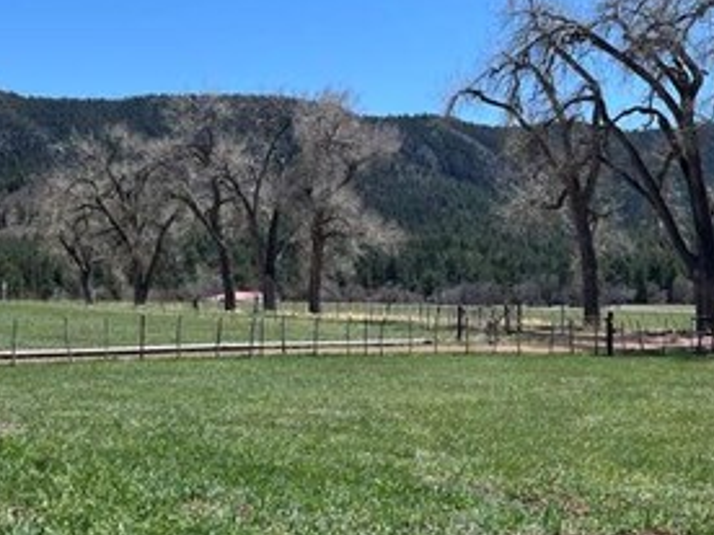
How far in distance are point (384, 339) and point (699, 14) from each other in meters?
12.7

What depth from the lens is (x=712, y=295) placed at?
36.7 meters

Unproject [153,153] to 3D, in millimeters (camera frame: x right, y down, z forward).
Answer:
(-10924, -6127, 60667)

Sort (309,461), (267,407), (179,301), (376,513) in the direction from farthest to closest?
(179,301)
(267,407)
(309,461)
(376,513)

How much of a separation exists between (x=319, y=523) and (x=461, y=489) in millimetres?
2103

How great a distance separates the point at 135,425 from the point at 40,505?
222 inches

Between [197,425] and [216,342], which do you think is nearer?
[197,425]

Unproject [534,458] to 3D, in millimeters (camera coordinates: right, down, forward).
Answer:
(1426, 1576, 9923)

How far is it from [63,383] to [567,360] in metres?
13.2

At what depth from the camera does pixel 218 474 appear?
7640 mm

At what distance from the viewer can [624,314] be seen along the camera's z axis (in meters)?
56.4

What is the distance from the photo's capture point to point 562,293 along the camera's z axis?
81859mm

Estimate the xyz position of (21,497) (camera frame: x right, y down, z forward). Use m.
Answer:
(-1.78, 1.23, 5.96)

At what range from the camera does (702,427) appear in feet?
44.9

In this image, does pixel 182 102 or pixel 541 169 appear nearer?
pixel 541 169

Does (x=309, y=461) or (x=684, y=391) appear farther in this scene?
(x=684, y=391)

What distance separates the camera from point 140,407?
556 inches

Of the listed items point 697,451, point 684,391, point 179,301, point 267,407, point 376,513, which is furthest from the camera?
point 179,301

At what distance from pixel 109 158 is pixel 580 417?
176ft

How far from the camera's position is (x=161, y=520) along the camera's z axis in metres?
5.56

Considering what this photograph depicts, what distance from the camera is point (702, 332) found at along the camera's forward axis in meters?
32.8

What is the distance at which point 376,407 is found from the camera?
1505 cm

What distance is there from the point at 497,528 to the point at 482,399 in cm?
1051
